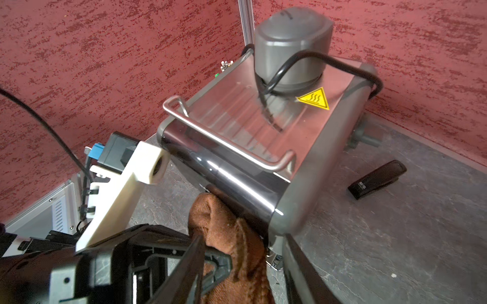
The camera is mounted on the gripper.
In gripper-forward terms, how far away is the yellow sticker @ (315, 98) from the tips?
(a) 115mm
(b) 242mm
a

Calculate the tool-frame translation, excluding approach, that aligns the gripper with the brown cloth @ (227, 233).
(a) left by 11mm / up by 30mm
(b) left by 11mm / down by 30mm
b

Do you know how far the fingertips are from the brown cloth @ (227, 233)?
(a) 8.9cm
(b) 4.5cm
b

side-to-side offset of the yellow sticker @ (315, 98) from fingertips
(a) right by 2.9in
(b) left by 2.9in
a

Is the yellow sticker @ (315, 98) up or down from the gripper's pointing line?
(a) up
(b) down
a

